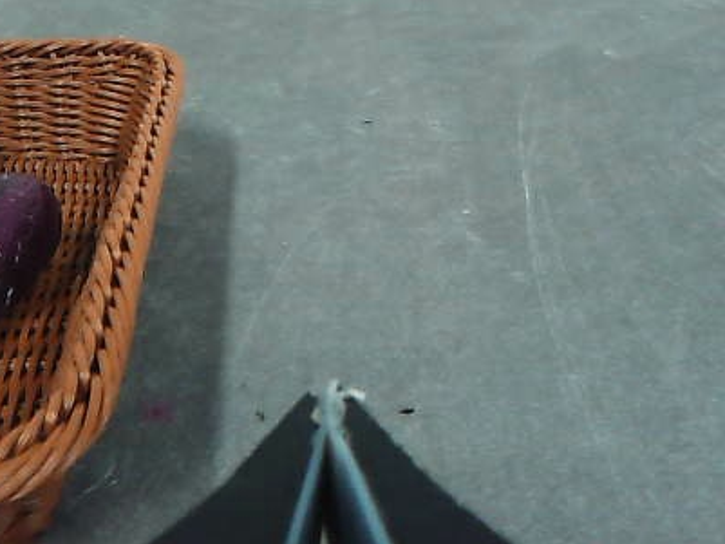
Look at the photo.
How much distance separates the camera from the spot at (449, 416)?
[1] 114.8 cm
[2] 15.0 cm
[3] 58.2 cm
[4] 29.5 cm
4
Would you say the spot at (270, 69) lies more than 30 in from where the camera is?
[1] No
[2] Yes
1
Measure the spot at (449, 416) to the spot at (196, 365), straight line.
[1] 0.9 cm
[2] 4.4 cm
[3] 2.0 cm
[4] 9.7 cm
4
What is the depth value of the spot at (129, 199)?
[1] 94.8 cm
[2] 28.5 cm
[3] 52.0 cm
2
